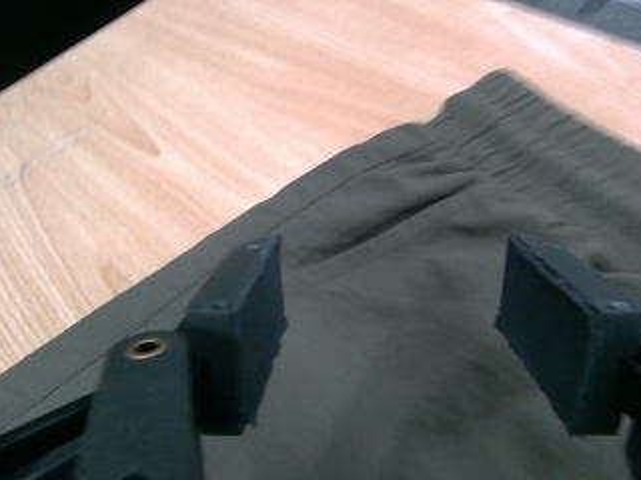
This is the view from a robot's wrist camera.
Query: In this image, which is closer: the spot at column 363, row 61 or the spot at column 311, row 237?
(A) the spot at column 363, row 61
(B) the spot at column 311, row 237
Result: (B)
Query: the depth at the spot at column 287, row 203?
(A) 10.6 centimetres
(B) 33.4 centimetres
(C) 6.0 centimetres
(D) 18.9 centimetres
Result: (D)
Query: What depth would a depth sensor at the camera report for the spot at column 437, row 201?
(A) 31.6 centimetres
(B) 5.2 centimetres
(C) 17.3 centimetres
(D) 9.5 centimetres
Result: (C)
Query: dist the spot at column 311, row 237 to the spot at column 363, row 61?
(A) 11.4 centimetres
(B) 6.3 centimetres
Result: (A)
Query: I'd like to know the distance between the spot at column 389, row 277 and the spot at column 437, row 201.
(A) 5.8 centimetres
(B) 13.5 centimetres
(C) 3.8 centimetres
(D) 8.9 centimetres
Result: (C)
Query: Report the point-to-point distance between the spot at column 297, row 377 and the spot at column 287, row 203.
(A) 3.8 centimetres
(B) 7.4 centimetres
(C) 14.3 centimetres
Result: (B)
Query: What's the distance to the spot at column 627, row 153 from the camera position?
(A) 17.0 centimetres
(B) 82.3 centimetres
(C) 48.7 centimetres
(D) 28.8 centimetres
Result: (A)
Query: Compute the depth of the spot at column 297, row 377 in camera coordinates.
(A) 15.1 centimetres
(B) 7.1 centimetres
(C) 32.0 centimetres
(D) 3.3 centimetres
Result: (A)
